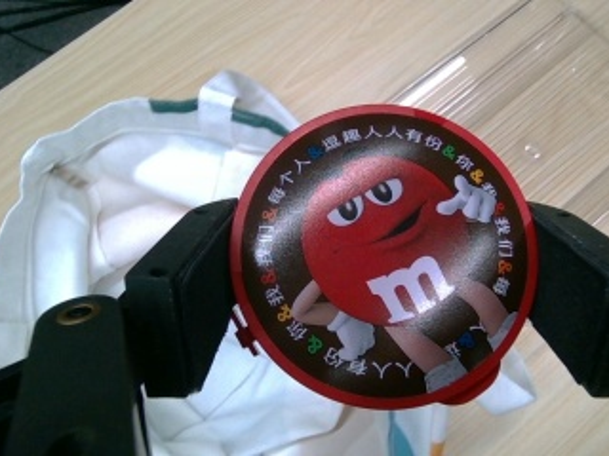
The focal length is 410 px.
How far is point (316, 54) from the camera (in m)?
0.36
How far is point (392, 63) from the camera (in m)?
0.36
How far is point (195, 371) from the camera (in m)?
0.07
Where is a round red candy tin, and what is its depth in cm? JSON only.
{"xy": [385, 251], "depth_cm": 8.6}
